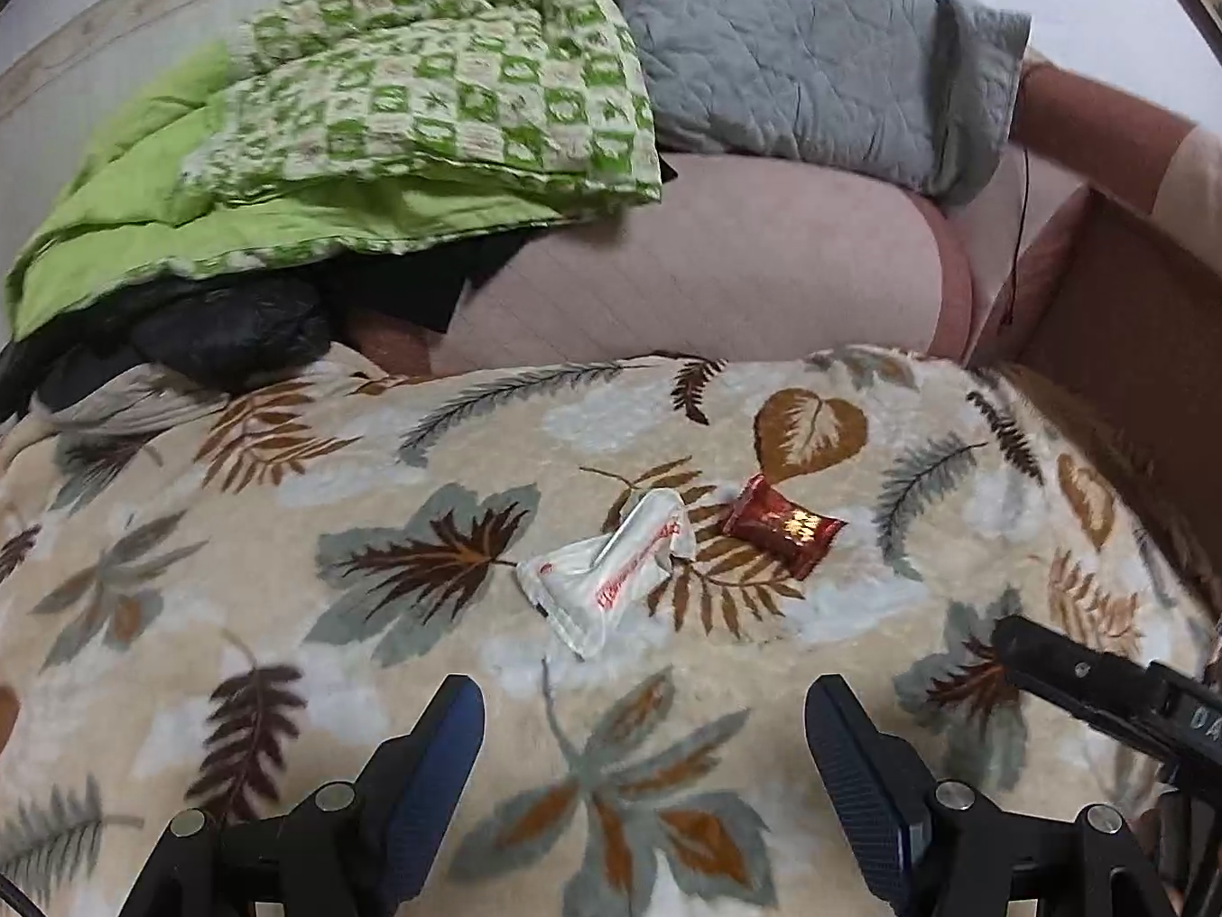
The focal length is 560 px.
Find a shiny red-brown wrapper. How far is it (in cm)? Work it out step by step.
Position in the image: (766, 521)
Opposite edges: (737, 498), (826, 553)
Span in pixels = √((826 - 737)² + (553 - 498)²) = 105 px
Actual span ≈ 7.1 cm
Distance = focal length × actual span / span in pixels = 560 × 7.1 / 105 = 37.9 cm
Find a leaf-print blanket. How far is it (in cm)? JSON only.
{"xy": [199, 598], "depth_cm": 27.3}
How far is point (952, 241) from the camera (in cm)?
62.8
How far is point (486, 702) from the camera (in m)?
0.270
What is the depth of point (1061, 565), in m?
0.399
